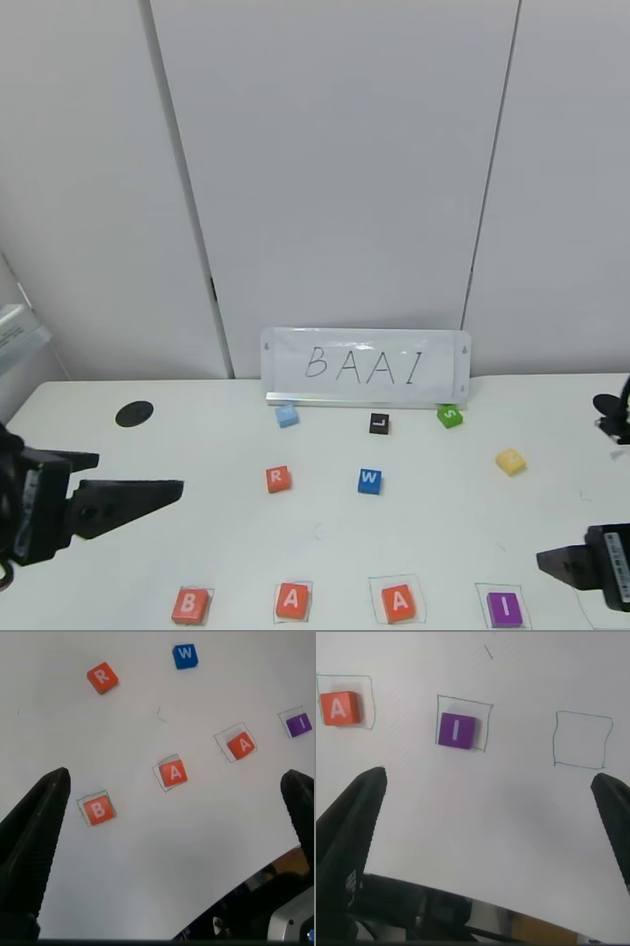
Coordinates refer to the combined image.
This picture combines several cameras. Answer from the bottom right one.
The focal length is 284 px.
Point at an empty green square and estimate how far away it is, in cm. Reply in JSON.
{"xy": [583, 740], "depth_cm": 26.0}
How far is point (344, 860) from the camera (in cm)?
8.2
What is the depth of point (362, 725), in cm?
28.1
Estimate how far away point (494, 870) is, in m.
0.300
